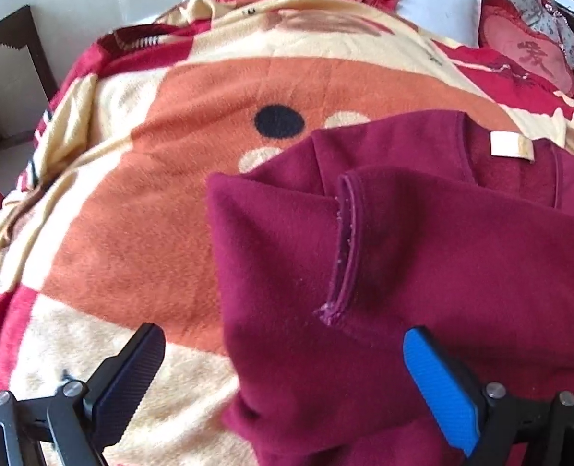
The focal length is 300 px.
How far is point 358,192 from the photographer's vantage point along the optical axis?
0.418 ft

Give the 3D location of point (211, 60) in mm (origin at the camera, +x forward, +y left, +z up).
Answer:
(243, 72, 168)

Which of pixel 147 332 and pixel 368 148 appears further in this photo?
pixel 368 148

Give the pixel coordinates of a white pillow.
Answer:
(434, 5)

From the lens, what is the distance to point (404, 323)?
124 mm

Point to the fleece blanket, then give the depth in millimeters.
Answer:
[141,212], 168 millimeters

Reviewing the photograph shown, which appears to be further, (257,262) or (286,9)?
(286,9)

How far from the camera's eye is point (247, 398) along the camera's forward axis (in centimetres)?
10.9

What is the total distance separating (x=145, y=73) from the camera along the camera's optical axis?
0.778 feet

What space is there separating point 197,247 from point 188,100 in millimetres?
124

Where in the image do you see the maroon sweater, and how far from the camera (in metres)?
(463, 274), 0.133 metres

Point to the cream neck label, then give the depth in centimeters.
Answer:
[508, 148], 17.3 centimeters

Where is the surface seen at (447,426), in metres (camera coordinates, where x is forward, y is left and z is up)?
(0.062, -0.046, -0.055)

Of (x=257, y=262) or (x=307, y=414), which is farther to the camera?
(x=257, y=262)

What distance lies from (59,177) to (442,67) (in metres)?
0.389

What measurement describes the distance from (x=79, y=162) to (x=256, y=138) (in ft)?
0.510

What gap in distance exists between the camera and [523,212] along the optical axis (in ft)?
0.490

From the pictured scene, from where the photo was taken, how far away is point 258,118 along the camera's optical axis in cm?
20.2

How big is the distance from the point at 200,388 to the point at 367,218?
0.115m

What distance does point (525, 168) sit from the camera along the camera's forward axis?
17.2 cm

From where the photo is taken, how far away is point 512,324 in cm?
11.7
